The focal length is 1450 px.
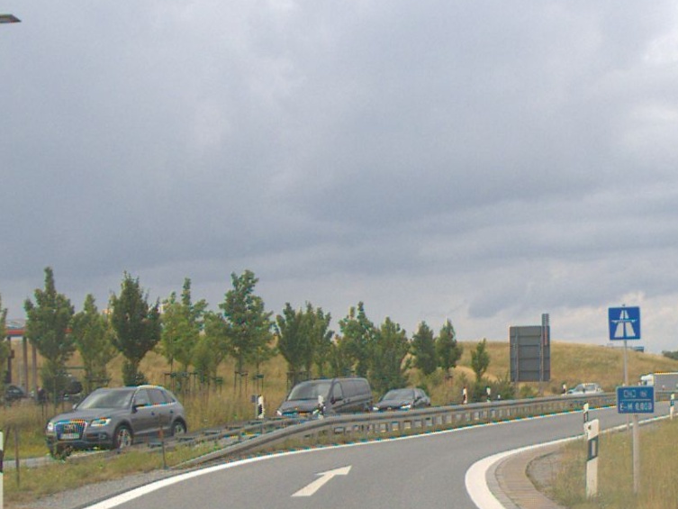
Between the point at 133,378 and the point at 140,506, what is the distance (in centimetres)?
4717

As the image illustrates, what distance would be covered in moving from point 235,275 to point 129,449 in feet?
148

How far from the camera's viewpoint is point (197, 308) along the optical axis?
263 feet

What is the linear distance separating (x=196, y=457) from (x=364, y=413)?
1792cm

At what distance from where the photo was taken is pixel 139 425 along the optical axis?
1406 inches

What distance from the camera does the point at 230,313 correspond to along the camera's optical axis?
77187 mm

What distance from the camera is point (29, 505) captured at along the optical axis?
19895 millimetres

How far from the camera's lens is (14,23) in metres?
23.7

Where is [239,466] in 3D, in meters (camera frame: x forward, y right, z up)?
(26.58, -1.81, -3.69)

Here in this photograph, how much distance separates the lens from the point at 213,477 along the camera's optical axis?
2400cm

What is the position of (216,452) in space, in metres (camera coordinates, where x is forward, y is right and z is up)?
(29.45, -2.47, -3.82)

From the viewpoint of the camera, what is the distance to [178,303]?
265 ft

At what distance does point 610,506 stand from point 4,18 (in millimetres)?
12746

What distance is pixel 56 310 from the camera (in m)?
60.6

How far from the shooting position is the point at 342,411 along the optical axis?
44.8 m

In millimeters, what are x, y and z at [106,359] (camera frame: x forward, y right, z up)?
(76771, -12046, -5267)
